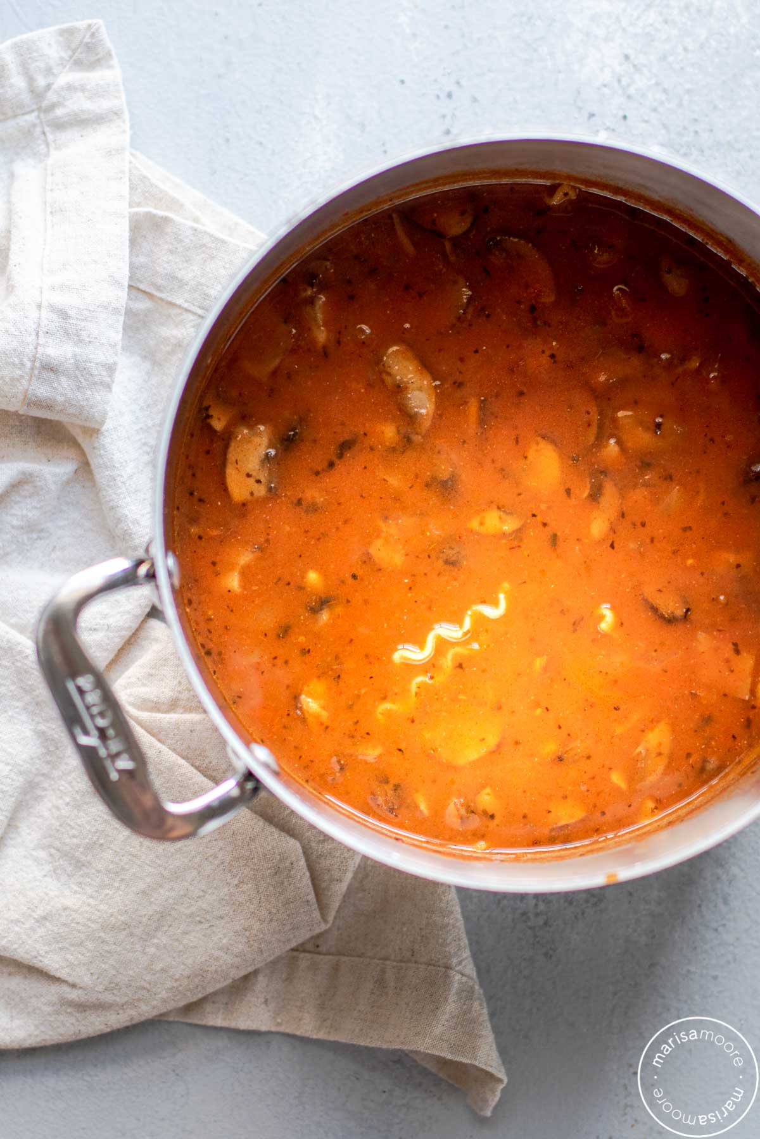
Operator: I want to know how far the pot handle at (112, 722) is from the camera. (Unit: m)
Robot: 0.57 metres, roughly.
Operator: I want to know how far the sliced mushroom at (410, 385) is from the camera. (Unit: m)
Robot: 0.63 metres, roughly.
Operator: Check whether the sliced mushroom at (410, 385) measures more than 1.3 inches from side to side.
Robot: No
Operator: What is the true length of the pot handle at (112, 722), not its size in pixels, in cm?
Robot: Roughly 9 centimetres at its longest.
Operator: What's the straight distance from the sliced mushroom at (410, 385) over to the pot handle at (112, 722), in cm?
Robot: Roughly 17 centimetres in a straight line.
